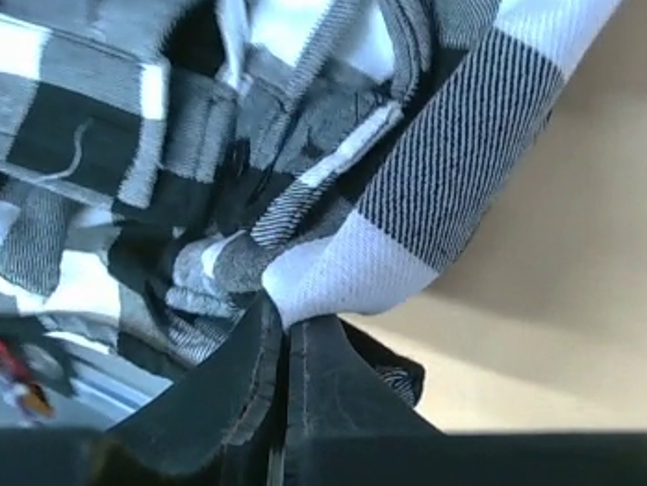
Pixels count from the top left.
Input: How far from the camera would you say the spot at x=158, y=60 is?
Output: 20.2 cm
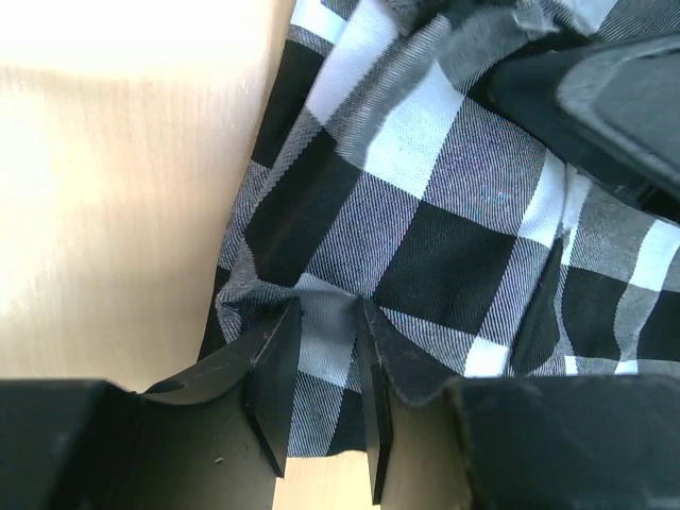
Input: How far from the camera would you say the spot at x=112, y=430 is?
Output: 3.8 cm
